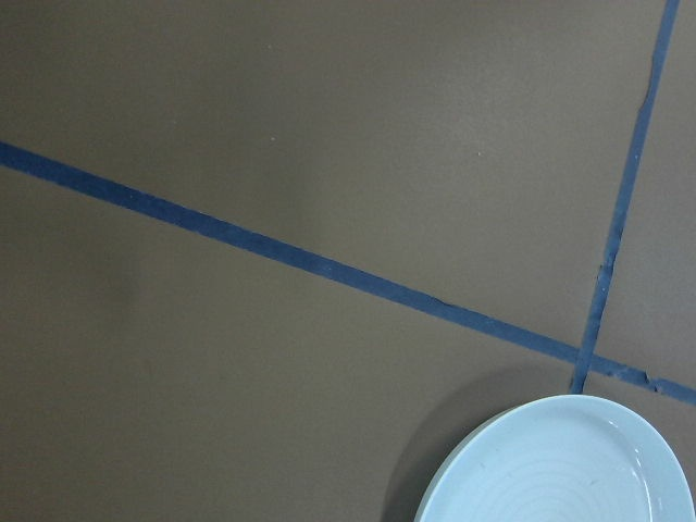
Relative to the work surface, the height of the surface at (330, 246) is 0.0 cm.
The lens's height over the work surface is 25.2 cm.
